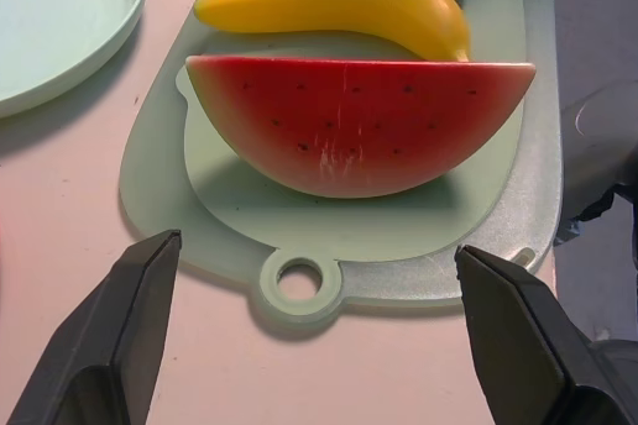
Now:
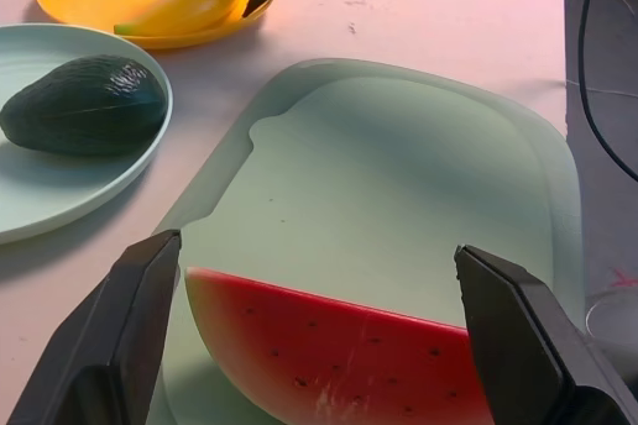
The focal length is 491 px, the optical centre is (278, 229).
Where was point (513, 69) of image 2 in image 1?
out of view
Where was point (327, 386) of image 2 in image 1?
[325, 145]
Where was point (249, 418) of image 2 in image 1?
[268, 198]
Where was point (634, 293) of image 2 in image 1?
[622, 83]
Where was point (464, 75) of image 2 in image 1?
out of view
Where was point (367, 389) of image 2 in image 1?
[358, 139]
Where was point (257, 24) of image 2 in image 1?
out of view
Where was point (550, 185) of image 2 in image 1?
out of view
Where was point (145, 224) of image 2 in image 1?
[148, 72]
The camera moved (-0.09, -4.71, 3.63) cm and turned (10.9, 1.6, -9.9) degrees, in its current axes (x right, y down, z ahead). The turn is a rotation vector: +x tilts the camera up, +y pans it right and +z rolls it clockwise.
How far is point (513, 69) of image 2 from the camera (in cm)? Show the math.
In image 1: out of view, so can't triangulate
Depth by eye ≈ 36.9 cm
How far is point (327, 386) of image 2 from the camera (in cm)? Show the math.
In image 1: (325, 145)
Lens distortion: small
Without the rotation = (325, 145) rotated by (-10.9, -1.6, 9.9) degrees = (316, 247)
Disparity in y = 247 − 386 = -139 px
Pixels from centre = 247 − 229 = 18 px
Depth = (focal length × move down − pixels from centre × move ahead) / disparity = (491 × (-4.71) − 18 × 3.63) / (-139) = (-2312.61 − 65.34) / (-139) = -2377.95 / (-139) = 17.1 cm
